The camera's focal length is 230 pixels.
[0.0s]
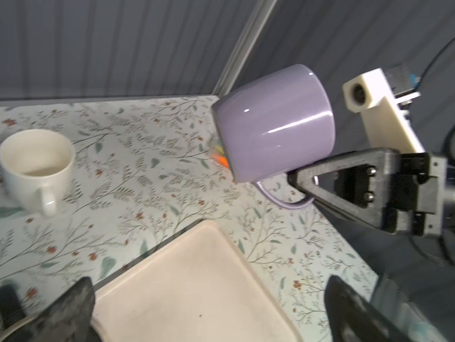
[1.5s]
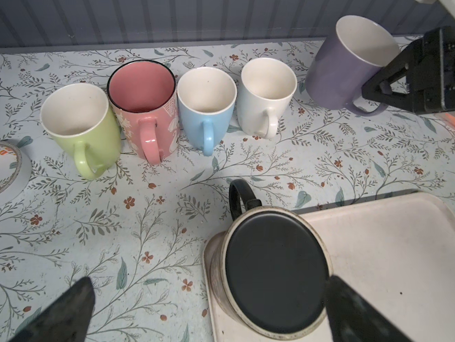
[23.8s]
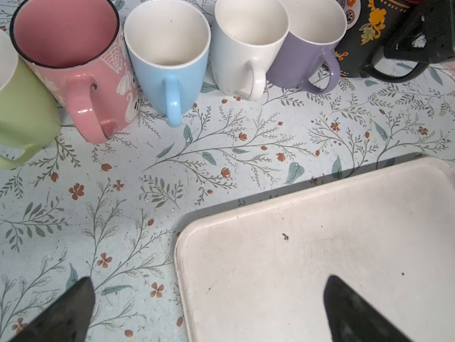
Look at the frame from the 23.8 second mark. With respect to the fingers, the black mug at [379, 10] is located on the right.
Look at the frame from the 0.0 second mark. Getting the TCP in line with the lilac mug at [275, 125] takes 55 millimetres to the right and 26 millimetres up.
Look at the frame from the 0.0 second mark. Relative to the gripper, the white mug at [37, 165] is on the left.
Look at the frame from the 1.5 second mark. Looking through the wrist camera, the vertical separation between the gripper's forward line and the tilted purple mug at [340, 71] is 46 millimetres up.
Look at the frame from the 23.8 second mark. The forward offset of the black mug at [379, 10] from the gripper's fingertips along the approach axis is 246 millimetres.
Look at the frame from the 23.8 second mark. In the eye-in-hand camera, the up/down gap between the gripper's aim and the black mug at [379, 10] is 109 millimetres up.
